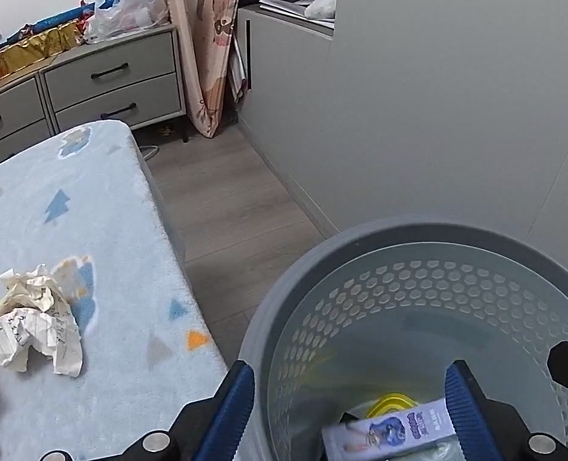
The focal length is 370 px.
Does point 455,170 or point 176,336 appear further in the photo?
point 455,170

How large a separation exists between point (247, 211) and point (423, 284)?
0.787 meters

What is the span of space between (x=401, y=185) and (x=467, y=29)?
0.953ft

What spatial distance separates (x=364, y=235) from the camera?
0.246 meters

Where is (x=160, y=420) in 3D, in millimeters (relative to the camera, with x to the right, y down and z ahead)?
(-74, 103, 183)

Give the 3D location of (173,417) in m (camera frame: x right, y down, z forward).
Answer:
(-0.066, 0.102, 0.185)

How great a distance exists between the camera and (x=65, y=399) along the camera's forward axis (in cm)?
19.2

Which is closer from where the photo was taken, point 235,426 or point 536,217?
point 235,426

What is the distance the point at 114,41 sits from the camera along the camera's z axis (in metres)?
1.022

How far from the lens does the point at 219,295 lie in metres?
0.821

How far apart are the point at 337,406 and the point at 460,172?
1.125ft

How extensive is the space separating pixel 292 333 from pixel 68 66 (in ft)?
3.953

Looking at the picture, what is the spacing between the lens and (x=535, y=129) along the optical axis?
0.328 metres

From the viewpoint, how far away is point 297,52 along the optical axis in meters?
0.809

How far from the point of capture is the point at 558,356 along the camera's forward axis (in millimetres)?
117

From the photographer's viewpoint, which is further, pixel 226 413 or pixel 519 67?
pixel 519 67

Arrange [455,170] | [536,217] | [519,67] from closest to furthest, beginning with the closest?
1. [519,67]
2. [536,217]
3. [455,170]

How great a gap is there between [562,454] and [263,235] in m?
0.916

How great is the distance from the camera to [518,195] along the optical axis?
37.8cm

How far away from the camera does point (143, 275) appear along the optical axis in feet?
0.876

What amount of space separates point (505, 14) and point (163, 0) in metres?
1.121

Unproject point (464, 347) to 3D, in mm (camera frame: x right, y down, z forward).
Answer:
(171, 109, 311)

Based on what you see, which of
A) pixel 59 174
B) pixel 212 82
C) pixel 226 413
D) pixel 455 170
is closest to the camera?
pixel 226 413
